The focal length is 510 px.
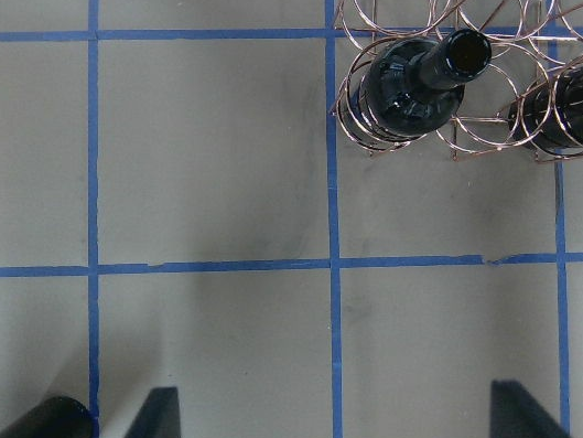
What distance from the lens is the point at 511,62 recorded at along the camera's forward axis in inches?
20.82

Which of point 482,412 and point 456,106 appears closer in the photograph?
point 456,106

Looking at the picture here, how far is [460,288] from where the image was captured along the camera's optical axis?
52.9cm

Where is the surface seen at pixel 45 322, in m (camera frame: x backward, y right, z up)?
(-0.518, -0.247, -0.104)

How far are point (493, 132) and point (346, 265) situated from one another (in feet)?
0.679

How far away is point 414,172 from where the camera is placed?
52.7 cm

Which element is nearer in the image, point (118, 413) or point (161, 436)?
point (161, 436)

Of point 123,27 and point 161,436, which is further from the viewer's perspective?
point 123,27

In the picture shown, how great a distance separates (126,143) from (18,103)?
116 mm

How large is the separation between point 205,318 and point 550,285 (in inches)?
14.16

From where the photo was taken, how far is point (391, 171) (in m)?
0.526

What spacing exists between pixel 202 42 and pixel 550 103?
1.099 ft

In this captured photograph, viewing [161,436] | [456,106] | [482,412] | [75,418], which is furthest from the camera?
[482,412]

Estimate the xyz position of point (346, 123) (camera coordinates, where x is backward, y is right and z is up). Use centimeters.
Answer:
(-49.9, 5.4, 9.5)

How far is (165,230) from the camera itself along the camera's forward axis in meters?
0.520

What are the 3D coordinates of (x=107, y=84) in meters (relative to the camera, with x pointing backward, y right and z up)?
(-0.517, -0.188, 0.137)

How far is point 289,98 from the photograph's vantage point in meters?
0.523

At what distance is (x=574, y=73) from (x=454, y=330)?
10.64 inches

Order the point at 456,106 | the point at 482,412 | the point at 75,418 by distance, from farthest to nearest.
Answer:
the point at 482,412 > the point at 75,418 > the point at 456,106

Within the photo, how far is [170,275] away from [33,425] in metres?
0.173

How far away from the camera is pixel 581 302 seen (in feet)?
1.747

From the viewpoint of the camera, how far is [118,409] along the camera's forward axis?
1.708 feet

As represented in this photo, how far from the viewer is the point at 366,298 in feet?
1.726
